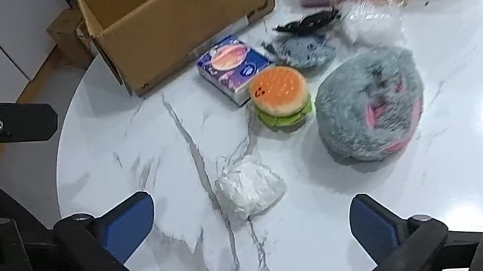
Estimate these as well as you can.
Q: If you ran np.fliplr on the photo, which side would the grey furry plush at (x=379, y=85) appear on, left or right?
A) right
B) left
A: B)
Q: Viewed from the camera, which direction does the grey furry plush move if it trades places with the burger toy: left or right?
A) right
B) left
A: B)
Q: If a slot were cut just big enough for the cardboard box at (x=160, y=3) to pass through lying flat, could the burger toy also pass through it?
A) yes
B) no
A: A)
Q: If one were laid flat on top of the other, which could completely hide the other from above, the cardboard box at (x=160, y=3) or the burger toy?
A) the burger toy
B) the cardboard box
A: B)
